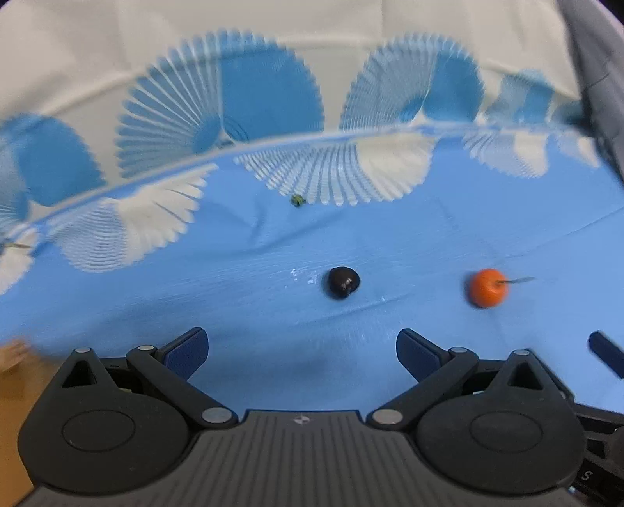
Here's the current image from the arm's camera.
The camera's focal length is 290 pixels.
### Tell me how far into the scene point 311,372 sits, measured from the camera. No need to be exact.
That's 22 cm.

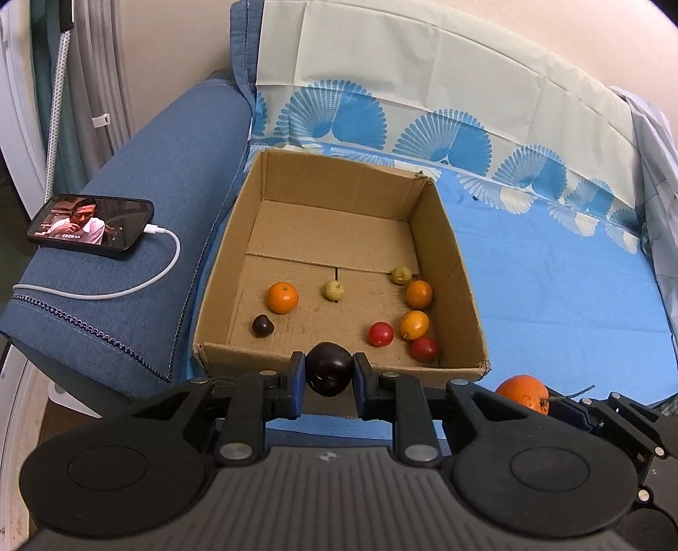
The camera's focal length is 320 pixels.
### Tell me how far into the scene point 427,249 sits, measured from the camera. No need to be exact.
That's 46 cm.

